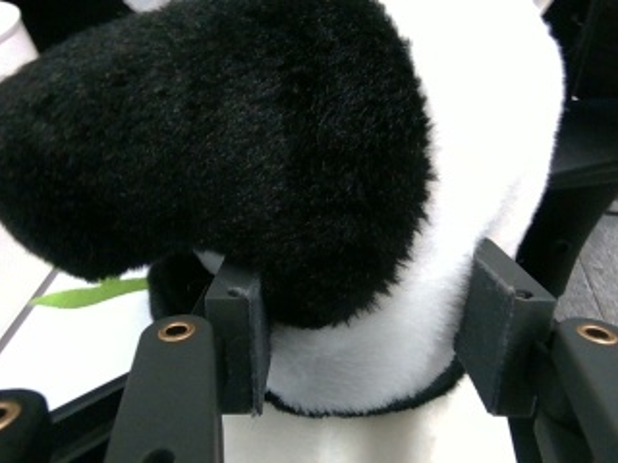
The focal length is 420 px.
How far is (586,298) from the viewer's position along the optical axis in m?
1.050

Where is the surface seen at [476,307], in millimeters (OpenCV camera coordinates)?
(34, 16, 85)

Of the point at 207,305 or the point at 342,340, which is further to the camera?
the point at 342,340

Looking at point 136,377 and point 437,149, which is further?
point 437,149

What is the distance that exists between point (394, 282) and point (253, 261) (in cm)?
3.0

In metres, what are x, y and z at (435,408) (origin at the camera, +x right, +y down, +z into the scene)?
(0.072, 0.101, 0.236)

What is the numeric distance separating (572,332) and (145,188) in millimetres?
77

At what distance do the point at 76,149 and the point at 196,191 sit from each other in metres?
0.022

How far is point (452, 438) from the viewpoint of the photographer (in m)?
0.225

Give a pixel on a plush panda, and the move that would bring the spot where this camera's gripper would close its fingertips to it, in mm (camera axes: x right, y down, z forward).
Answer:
(377,145), offset (-1, -23, -35)

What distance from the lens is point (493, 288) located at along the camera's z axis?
7.7cm

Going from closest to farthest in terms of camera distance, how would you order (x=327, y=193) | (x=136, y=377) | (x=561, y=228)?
(x=136, y=377) → (x=327, y=193) → (x=561, y=228)

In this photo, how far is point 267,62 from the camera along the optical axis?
7.5 centimetres

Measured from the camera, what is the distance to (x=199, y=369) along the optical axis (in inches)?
2.31

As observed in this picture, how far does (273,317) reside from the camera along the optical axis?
9.1 centimetres

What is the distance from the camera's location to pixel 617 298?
1046mm

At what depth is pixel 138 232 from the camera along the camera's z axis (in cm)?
8.3
